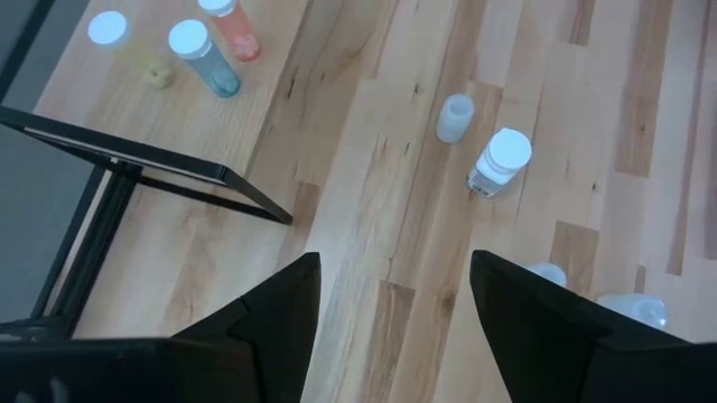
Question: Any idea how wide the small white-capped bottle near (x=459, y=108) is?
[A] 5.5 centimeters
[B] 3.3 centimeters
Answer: B

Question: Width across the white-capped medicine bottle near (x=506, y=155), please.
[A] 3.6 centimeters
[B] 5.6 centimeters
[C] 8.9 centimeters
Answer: A

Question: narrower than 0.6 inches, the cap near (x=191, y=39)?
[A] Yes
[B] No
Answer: B

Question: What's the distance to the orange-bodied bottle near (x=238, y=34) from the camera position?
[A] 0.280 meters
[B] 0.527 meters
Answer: A

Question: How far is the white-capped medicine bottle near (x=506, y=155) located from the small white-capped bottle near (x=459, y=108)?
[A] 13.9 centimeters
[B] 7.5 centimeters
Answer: B

